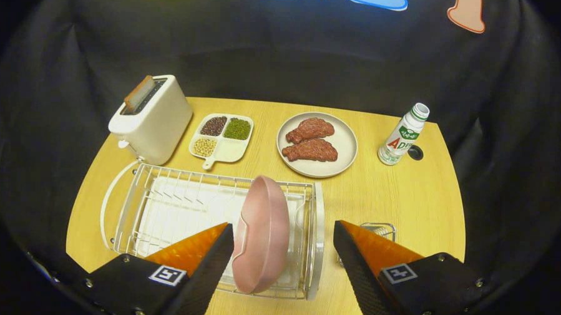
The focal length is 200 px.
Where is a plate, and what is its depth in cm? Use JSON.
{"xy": [317, 169], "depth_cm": 46.5}
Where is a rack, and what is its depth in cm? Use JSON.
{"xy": [178, 201], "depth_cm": 39.9}
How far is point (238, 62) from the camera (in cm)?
53.0
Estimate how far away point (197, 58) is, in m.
0.521
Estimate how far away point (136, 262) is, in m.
0.062
